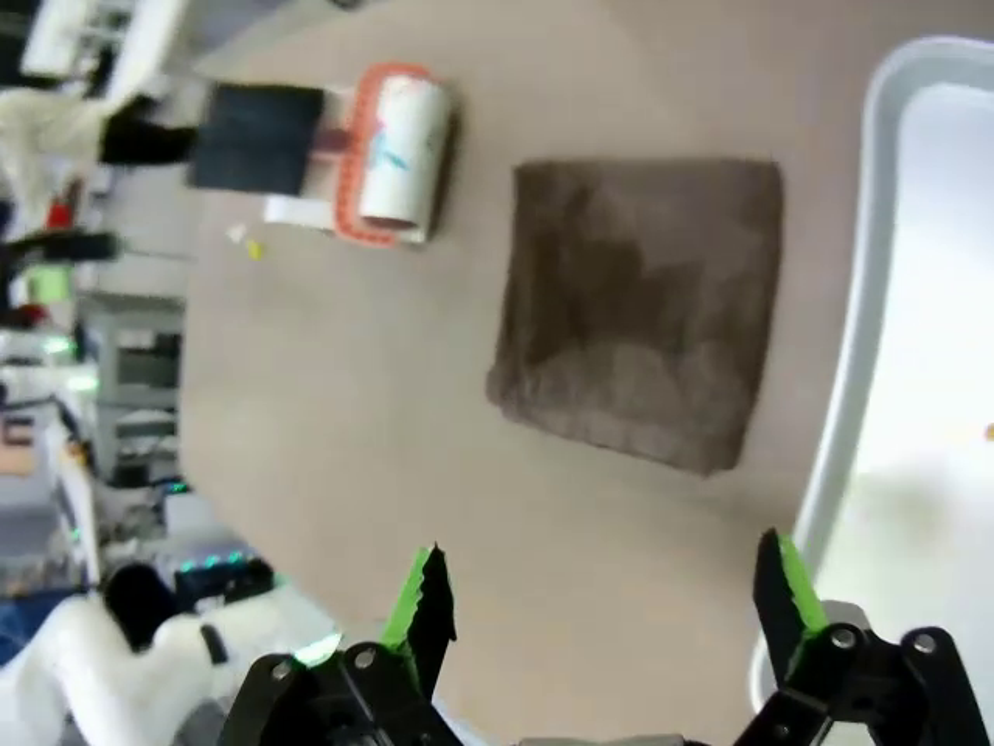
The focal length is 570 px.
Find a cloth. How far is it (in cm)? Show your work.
Location: (646, 263)
Edge pixels: (616, 449), (654, 164)
Size in pixels = sqrt((654 - 616)**2 + (449 - 164)**2) = 288 px
Actual size ~ 15.9 cm
Depth = focal length * actual size / size in pixels = 570 * 15.9 / 288 = 31.5 cm
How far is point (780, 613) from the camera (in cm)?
9.7
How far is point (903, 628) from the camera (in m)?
0.203
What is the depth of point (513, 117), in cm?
35.2
